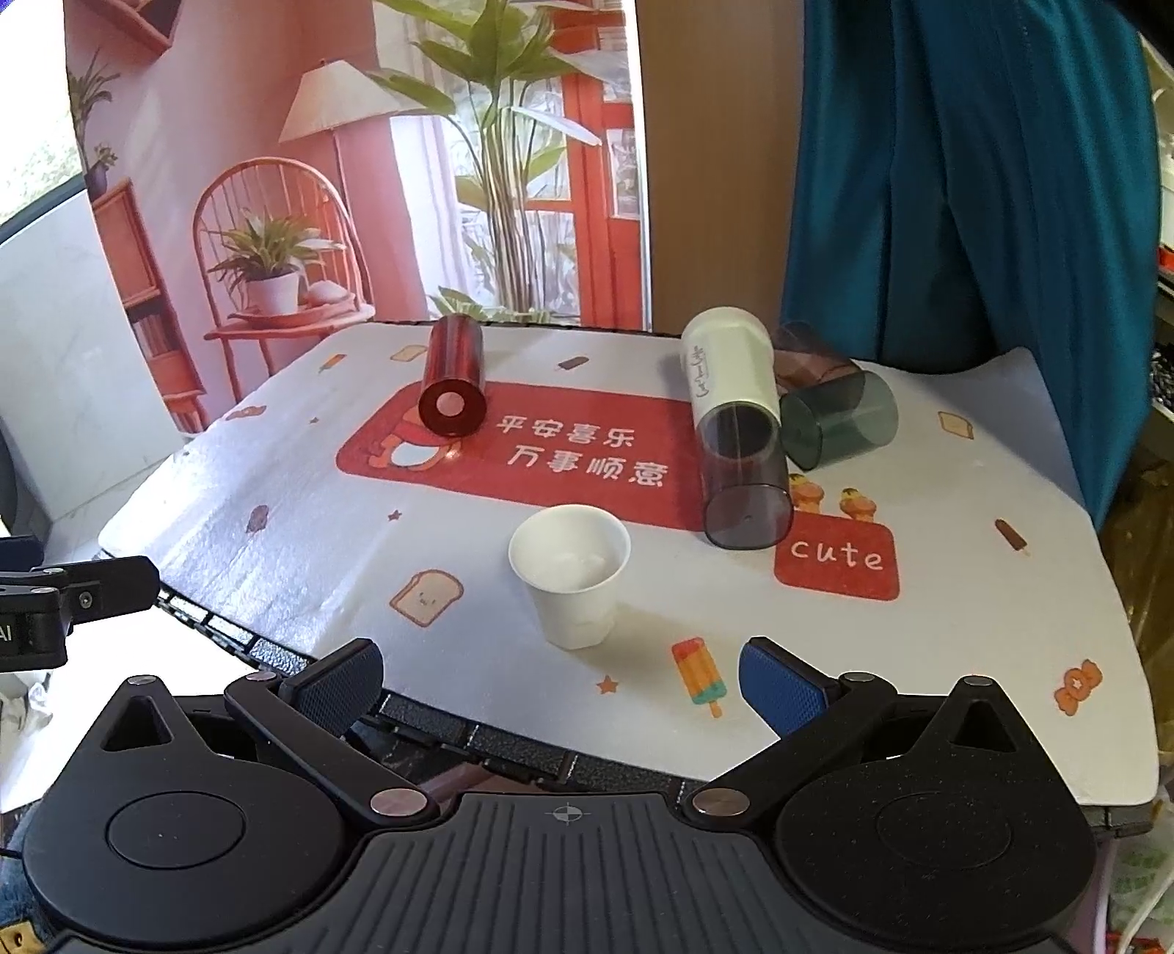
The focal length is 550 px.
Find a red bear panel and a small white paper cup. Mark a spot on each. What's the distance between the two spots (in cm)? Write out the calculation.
Red bear panel: pixel (551, 456), depth ≈ 46.9 cm
Small white paper cup: pixel (571, 574), depth ≈ 32.1 cm
Difference in the image plane ≈ 8.6 cm
Depth difference = 46.9 - 32.1 = 14.8 cm
Straight-line distance = sqrt(difference in the image plane^2 + depth difference^2) = sqrt(8.6^2 + 14.8^2) = 17.1 cm
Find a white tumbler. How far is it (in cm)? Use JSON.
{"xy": [727, 371], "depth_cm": 41.5}
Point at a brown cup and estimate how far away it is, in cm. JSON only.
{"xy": [808, 360], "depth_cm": 45.5}
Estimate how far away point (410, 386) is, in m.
0.59
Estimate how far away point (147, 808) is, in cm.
4.4
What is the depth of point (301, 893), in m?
0.04
